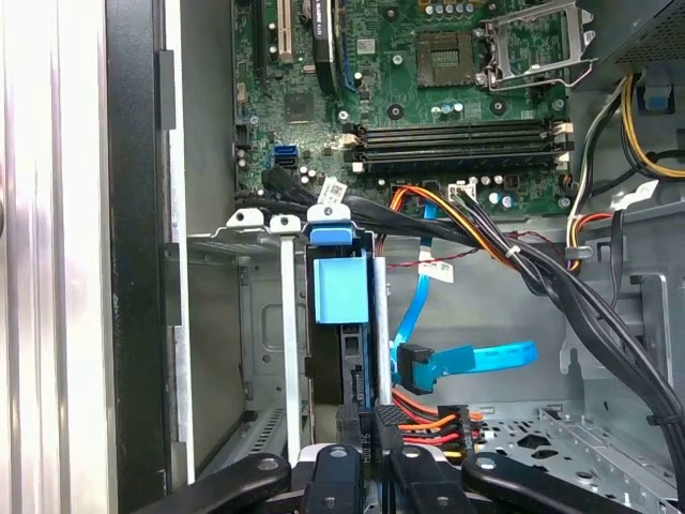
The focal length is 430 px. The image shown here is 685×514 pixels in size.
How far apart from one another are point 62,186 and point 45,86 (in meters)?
0.085

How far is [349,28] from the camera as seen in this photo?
0.317m

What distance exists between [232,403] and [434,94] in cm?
26.1

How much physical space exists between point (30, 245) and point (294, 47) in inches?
10.44

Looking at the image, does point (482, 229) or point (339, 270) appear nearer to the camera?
point (339, 270)

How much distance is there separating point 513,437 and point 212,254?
0.228 m

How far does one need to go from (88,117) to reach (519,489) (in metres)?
0.389

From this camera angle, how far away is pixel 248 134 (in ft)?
1.011

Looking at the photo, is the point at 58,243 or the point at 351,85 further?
the point at 58,243

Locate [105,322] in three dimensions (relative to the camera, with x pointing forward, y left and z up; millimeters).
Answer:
(339, 189, -49)

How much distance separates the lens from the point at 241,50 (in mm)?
319

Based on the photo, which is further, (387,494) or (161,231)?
(161,231)

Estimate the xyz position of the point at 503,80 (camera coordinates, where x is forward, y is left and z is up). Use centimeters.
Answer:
(30.2, -11.7, 13.0)

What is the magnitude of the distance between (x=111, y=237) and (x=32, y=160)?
0.261 metres

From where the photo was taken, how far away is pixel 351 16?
31.8cm

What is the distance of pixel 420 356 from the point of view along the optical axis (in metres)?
0.129

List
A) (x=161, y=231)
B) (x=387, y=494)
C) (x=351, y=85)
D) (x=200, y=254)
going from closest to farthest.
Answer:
(x=387, y=494) → (x=161, y=231) → (x=200, y=254) → (x=351, y=85)

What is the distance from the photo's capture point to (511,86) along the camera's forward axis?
0.994 ft

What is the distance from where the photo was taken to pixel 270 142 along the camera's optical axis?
0.315 m

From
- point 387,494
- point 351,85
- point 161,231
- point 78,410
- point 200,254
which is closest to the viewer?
point 387,494

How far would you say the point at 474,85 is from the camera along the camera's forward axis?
311 millimetres

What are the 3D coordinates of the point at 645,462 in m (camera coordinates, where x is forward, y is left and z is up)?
(0.235, -0.172, -0.112)

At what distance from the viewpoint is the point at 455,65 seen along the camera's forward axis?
0.311m
